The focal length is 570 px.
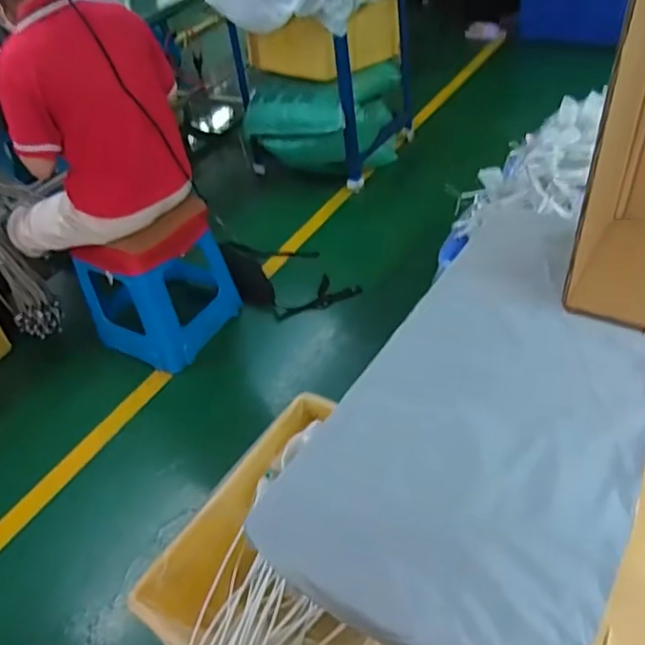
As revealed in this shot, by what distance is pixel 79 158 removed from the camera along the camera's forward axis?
133.9 centimetres

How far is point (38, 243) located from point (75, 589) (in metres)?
0.92

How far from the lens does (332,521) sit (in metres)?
0.51

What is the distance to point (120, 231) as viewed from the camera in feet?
4.90

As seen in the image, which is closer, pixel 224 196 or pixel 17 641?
pixel 17 641

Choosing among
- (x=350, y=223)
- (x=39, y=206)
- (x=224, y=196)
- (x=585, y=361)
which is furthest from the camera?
(x=224, y=196)

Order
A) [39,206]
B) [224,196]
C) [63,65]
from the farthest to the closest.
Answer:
[224,196]
[39,206]
[63,65]

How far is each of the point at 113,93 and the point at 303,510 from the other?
113.1 centimetres

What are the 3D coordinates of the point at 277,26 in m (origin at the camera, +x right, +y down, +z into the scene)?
(-0.154, -1.007, 1.925)

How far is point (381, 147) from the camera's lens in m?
2.44

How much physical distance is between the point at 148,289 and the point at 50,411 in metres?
0.50

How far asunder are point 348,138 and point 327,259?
1.683ft

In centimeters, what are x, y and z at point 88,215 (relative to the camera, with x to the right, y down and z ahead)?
(-59.2, -27.1, 143.7)

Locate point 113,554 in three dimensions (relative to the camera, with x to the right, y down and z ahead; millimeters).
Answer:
(-465, 515, 1261)

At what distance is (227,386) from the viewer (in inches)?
63.55

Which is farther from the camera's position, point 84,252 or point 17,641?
point 84,252

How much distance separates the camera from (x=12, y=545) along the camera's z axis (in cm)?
132.0

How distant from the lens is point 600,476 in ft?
1.63

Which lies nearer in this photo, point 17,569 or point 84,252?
point 17,569

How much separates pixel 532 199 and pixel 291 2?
46.41 inches

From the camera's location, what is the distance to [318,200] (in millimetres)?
2300

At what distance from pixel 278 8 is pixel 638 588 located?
1976 millimetres

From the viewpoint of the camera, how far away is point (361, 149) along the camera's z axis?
2261mm
